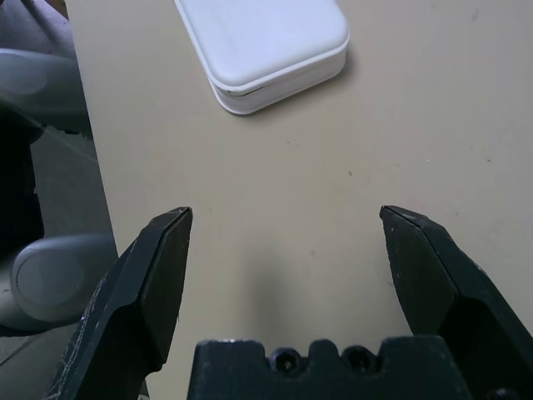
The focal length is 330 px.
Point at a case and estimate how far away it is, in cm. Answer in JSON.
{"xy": [266, 46], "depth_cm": 19.0}
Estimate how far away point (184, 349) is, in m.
0.172
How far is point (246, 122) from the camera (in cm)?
20.2
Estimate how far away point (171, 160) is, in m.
0.199
